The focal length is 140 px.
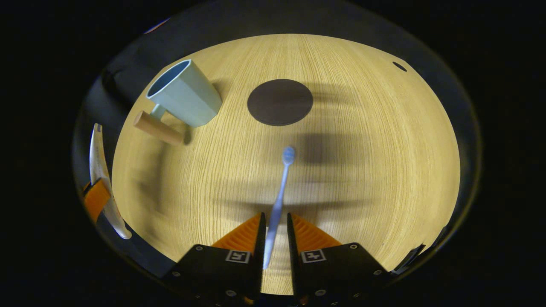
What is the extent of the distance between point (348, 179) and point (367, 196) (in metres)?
0.04

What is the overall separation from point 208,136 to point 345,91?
211mm

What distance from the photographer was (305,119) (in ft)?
0.52

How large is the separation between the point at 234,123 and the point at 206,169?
77 millimetres

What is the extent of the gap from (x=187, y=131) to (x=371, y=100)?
291 millimetres

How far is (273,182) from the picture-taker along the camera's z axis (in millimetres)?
144

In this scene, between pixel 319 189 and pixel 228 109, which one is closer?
pixel 319 189

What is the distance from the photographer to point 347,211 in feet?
0.41

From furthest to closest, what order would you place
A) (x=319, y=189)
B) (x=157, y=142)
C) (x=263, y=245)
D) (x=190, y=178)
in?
(x=157, y=142) → (x=190, y=178) → (x=319, y=189) → (x=263, y=245)

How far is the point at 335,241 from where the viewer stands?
0.254 feet

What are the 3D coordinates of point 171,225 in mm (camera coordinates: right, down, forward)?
(-170, 128, 148)

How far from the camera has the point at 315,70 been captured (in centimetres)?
17.7

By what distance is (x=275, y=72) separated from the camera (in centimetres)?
18.6

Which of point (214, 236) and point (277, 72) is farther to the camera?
point (277, 72)

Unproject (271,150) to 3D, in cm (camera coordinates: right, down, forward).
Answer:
(-0.3, -0.9, 15.4)

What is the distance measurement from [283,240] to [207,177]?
12.7cm

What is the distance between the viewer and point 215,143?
0.17 metres

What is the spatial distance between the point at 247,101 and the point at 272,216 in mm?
170

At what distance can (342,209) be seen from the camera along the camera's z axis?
0.12 meters

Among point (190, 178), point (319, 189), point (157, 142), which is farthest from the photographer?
point (157, 142)

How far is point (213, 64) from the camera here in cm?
22.9

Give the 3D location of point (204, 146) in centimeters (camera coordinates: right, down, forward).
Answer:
(-9.6, -1.6, 16.9)
